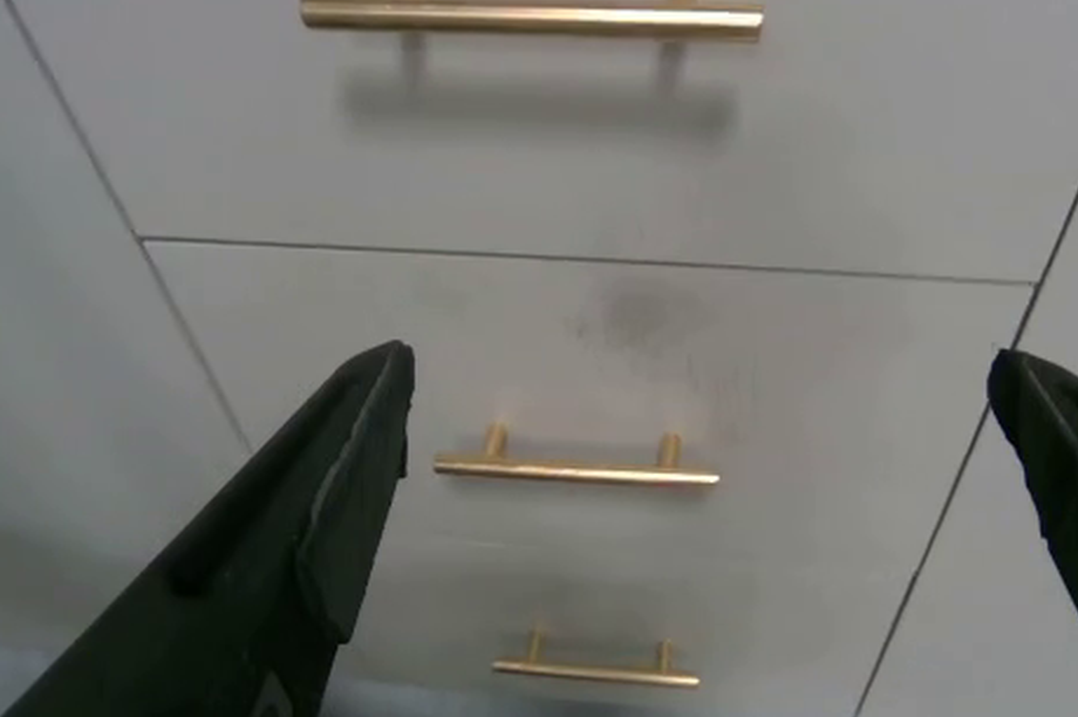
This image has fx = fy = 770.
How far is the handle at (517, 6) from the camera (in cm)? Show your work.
Real size ≈ 14.1 cm
Opposite edges: (301, 1), (762, 13)
Apparent size = √((762 − 301)² + (13 − 1)²) = 461 px
Distance = focal length × real size / apparent size = 770 × 14.1 / 461 = 23.6 cm
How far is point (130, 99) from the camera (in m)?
0.290
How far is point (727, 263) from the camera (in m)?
0.339
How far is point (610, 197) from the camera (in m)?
0.315
